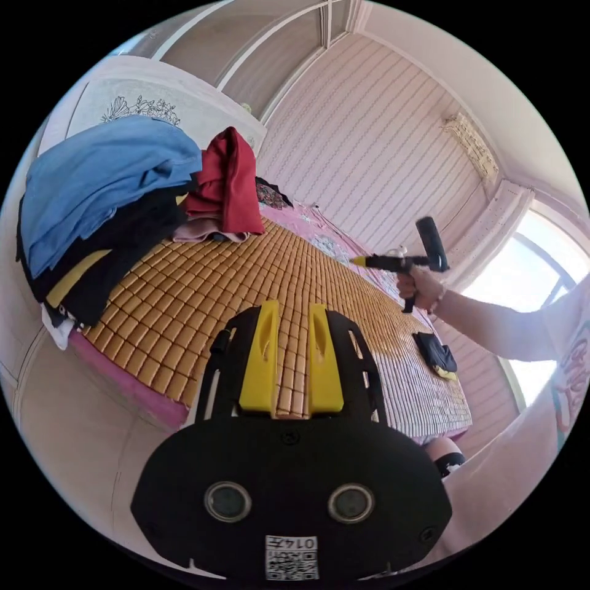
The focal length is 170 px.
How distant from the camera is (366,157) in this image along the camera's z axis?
57.68 inches

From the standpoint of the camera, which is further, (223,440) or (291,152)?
(291,152)

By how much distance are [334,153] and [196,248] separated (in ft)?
6.509

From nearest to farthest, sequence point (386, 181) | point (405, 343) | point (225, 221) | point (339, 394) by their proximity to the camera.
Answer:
point (339, 394), point (225, 221), point (405, 343), point (386, 181)

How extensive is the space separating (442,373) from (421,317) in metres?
0.739

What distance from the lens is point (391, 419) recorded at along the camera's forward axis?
1.258 ft

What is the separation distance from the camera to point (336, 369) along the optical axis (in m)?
0.074

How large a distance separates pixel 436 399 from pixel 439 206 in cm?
231.9

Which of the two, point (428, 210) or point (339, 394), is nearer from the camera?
point (339, 394)

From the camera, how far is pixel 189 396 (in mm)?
210

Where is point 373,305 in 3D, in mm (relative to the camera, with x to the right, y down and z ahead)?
(395, 25, 852)

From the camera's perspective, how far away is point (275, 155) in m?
1.597

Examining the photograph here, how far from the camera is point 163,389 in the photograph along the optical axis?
192mm

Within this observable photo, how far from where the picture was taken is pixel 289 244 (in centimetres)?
78.5

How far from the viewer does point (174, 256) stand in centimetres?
36.7

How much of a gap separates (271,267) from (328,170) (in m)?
1.819

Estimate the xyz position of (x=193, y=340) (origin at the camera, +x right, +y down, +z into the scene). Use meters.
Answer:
(-0.186, 0.072, 0.271)

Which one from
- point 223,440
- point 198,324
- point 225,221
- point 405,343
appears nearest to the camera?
point 223,440

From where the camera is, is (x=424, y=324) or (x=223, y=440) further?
(x=424, y=324)

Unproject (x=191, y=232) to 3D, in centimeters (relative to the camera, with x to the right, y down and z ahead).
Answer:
(-29.4, -18.8, 40.2)

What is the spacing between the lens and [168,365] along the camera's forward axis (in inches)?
8.60

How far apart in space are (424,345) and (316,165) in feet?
6.742

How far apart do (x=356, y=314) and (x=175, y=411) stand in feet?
2.207
